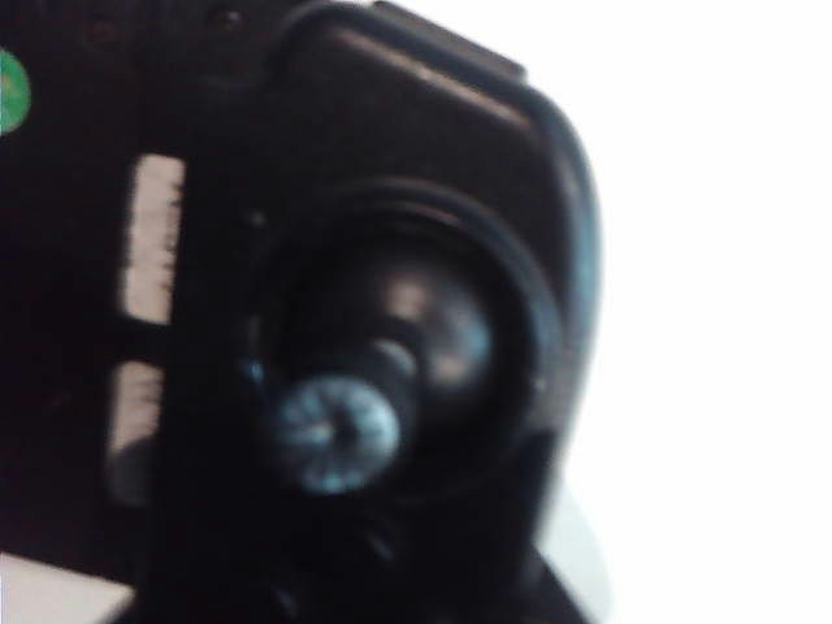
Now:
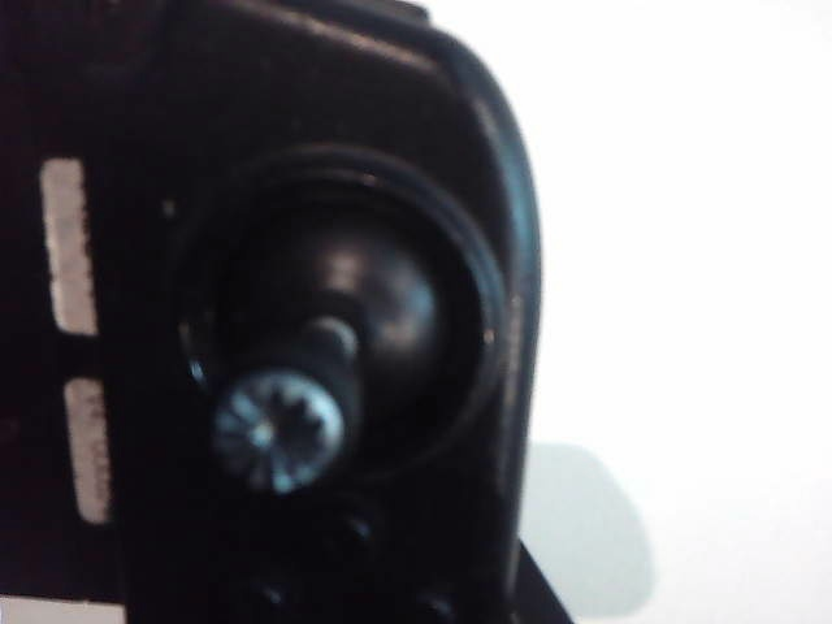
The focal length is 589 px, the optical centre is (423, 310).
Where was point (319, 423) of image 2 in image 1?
moved
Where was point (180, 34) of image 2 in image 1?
moved
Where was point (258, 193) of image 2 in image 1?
moved
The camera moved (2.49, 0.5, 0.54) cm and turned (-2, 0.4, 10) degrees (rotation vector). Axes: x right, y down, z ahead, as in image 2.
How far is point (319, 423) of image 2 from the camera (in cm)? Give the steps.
Same point in image 1: it moved, so can't triangulate
Depth by eye ~ 6.2 cm
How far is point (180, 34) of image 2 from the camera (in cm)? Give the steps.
Same point in image 1: it moved, so can't triangulate
Depth by eye ~ 6.3 cm
